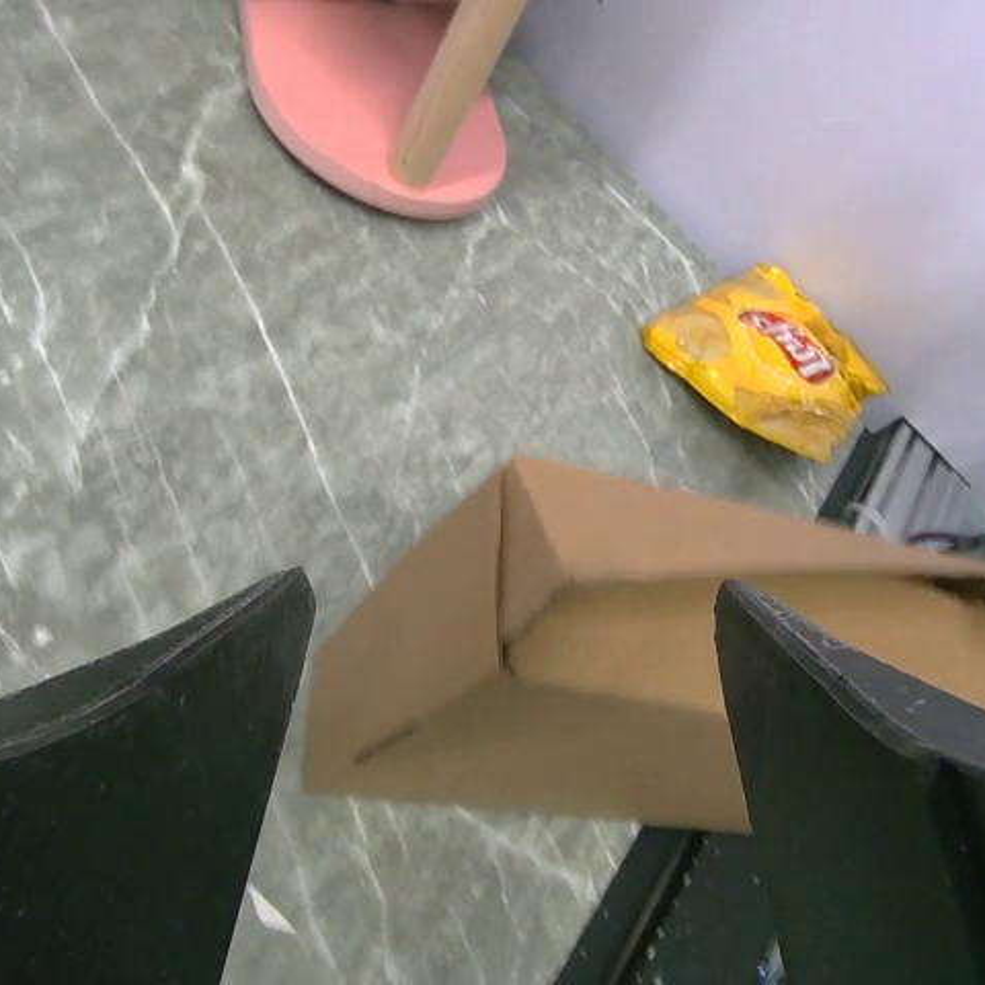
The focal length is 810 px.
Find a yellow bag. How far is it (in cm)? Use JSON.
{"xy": [756, 347], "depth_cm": 60.2}
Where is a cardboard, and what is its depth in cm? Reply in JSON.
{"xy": [528, 667], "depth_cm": 20.5}
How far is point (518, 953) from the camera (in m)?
0.351
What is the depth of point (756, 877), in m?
0.429
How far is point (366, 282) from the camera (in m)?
0.490
